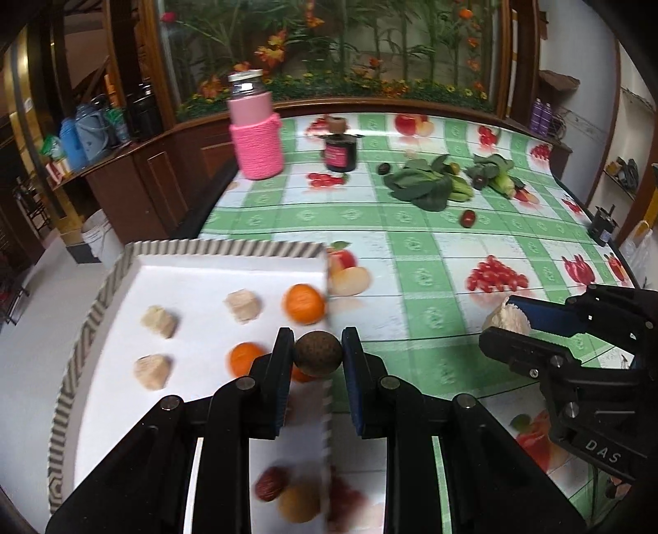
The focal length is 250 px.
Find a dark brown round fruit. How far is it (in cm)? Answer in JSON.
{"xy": [318, 353], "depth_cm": 10.7}
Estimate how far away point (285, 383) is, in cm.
8.9
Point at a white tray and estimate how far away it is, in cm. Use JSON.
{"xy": [197, 283], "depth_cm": 23.7}
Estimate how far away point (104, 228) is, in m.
1.201
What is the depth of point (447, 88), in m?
0.940
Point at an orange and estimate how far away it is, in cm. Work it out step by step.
Pixel: (304, 304)
Opposite edges: (288, 290), (320, 319)
Apparent size = sqrt((320 - 288)^2 + (319 - 290)^2) = 43 px
Actual size: about 3.4 cm
Depth = focal length * actual size / apparent size = 250 * 3.4 / 43 = 19.8 cm
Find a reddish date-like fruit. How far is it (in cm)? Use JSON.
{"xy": [269, 484], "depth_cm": 11.2}
